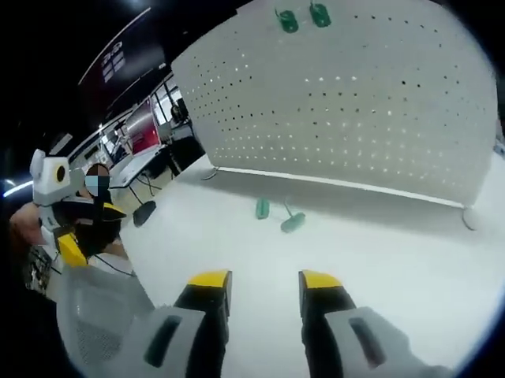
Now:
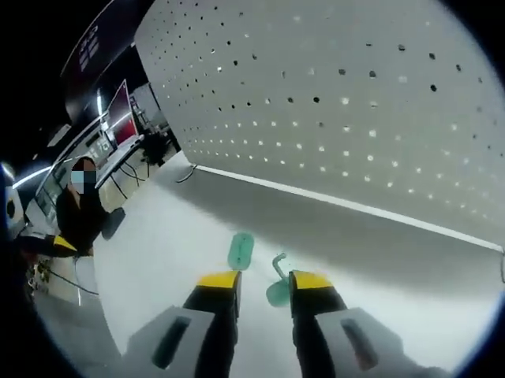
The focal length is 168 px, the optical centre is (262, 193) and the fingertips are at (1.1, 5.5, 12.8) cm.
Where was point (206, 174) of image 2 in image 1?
[228, 173]
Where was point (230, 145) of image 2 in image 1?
[250, 150]
